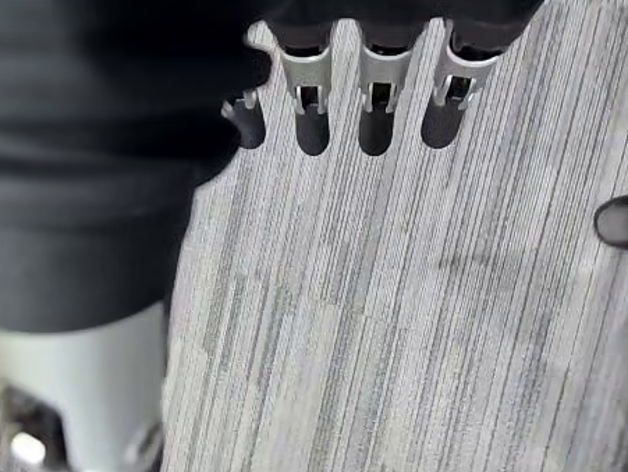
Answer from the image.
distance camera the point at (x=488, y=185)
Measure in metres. 0.572
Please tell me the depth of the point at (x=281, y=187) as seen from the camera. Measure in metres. 0.677
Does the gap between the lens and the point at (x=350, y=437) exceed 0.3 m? yes
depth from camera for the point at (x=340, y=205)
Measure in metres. 0.634
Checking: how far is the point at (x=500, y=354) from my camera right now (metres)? 0.567
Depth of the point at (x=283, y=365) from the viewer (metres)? 0.689
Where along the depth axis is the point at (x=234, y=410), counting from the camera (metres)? 0.736
